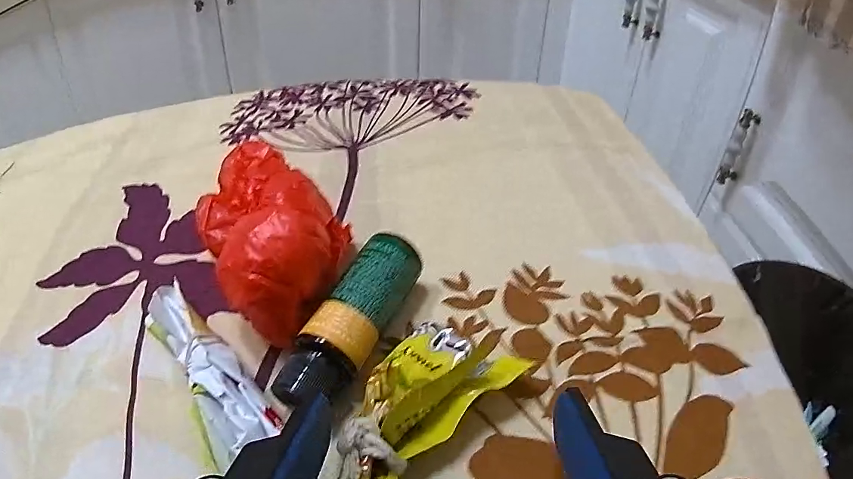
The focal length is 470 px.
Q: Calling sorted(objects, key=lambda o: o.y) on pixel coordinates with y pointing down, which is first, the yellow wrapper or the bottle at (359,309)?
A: The bottle.
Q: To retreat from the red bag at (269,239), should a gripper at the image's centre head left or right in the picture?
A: Right.
